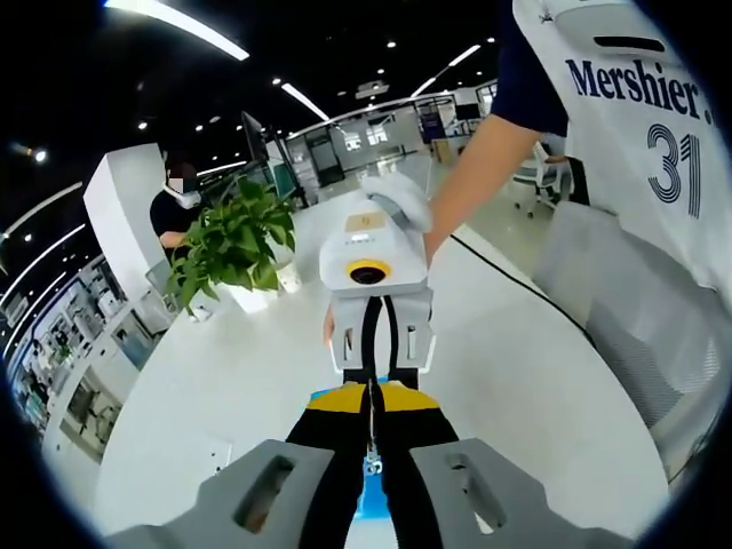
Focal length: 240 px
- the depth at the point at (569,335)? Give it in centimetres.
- That's 26.0 centimetres.
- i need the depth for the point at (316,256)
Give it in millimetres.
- Close to 811 millimetres.
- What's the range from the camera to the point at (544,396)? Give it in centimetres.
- The camera is 21.1 centimetres from the point at (544,396).
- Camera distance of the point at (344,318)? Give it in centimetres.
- Looks like 19.5 centimetres.
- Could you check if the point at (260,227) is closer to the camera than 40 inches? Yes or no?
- yes
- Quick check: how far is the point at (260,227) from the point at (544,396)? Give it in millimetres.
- It comes to 615 millimetres.
